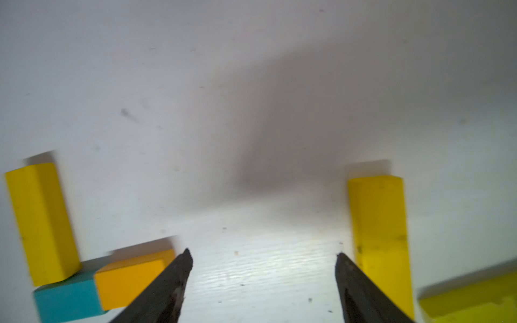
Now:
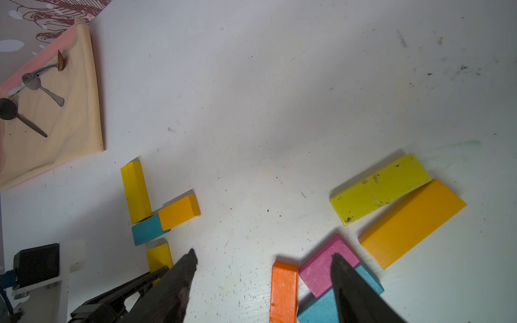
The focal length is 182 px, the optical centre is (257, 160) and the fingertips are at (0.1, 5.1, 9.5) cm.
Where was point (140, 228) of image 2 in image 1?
[53, 300]
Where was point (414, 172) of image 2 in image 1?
out of view
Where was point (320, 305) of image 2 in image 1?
out of view
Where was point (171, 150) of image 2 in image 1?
[128, 156]
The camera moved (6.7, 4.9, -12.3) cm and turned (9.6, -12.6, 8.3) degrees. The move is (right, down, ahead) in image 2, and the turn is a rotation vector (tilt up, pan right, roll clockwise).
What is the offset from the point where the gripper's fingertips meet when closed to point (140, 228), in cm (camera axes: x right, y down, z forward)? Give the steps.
Same point in image 1: (53, 300)
Lens distortion: small
Corrected for the turn = (53, 300) rotated by (-9.6, 12.6, -8.3) degrees = (126, 347)
Disparity in y = 347 - 228 = 119 px
Pixels from centre = 347 - 160 = 187 px
Depth = (focal length * move down - pixels from centre * move ahead) / disparity = (182 * 4.9 - 187 * (-12.3)) / 119 = (891.8 - (-2300.1)) / 119 = 3191.9 / 119 = 26.8 cm
Right of the camera ~ -17.2 cm
Down from the camera ~ 9.4 cm
From the fingertips = (right, down, depth) - fingertips = (-17.2, 9.4, 26.8) - (0.1, 5.1, 9.5) = (-17.3, 4.3, 17.3) cm
Would the fingertips close on that exact spot? no
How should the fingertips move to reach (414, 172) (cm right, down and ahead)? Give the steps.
Same point in image 1: out of view, so can't triangulate
Depth ~ 17.5 cm
Right of the camera = (x - centre x) * depth / focal length = (414 - 257) * 17.5 / 182 = 15.1 cm
Down from the camera = (y - centre y) * depth / focal length = (172 - 160) * 17.5 / 182 = 1.2 cm
From the fingertips = (right, down, depth) - fingertips = (15.1, 1.2, 17.5) - (0.1, 5.1, 9.5) = (15.0, -3.9, 8.0) cm
Would the fingertips close on that exact spot? no
